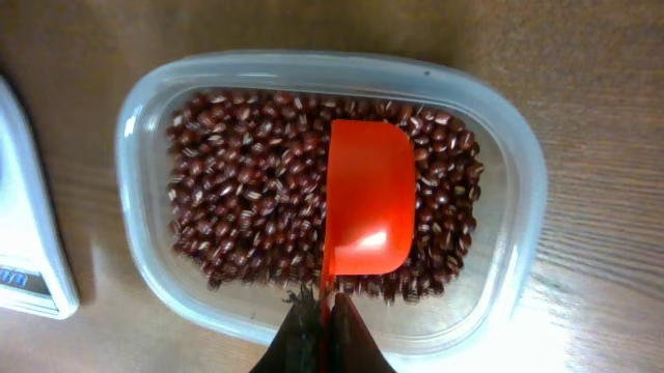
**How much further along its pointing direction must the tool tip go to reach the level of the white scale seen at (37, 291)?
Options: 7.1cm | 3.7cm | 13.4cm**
13.4cm

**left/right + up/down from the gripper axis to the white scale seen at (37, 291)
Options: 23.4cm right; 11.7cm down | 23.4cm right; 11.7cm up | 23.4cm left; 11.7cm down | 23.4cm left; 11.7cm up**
23.4cm left; 11.7cm down

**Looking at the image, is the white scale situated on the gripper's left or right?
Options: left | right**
left

